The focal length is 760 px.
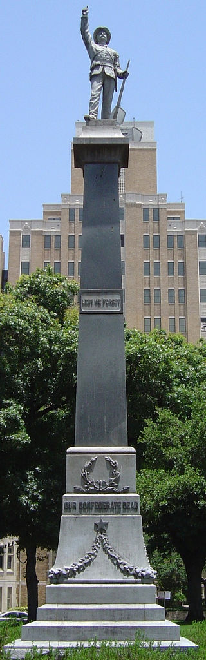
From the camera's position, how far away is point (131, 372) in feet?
80.0

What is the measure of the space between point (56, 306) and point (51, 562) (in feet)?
125

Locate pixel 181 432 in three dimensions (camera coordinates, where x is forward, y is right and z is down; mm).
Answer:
(24094, 2507, 3244)

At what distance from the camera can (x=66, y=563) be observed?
11055 millimetres

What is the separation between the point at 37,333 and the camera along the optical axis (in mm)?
23422

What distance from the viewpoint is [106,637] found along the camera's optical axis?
32.6 feet

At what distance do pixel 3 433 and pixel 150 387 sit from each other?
203 inches

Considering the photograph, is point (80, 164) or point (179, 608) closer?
point (80, 164)

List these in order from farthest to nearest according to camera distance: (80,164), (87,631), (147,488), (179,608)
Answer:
1. (179,608)
2. (147,488)
3. (80,164)
4. (87,631)

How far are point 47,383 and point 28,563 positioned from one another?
264 inches

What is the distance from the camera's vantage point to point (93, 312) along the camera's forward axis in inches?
496

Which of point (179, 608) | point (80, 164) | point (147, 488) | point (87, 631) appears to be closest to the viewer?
point (87, 631)

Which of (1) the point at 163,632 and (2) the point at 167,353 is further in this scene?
(2) the point at 167,353

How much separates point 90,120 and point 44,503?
12.6 metres

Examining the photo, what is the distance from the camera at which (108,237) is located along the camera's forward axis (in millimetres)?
12984

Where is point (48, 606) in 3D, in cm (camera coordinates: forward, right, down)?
(1045, -75, 381)

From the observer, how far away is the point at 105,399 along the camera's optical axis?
12.1 m

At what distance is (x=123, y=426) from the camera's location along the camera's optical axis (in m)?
12.0

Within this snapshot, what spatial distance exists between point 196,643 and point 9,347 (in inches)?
514

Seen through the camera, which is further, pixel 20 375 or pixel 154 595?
pixel 20 375

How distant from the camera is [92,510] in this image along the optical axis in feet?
37.5

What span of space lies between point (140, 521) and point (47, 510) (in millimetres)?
12018

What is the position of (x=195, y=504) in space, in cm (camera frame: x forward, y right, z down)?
(2388, 291, 551)
